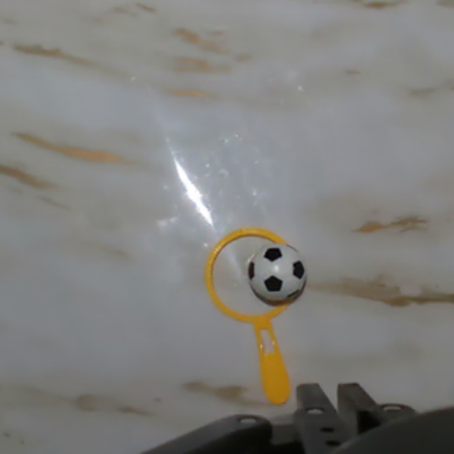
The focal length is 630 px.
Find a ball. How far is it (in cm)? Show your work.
Pixel: (276, 271)
Edge pixels: (277, 244), (277, 303)
Size in the image = 303 - 244 = 59 px
True size ≈ 3.5 cm
Distance from the camera = focal length * true size / size in the image = 630 * 3.5 / 59 = 37.4 cm
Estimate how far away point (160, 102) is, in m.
0.41
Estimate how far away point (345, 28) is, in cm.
41.2
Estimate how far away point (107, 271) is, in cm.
40.4
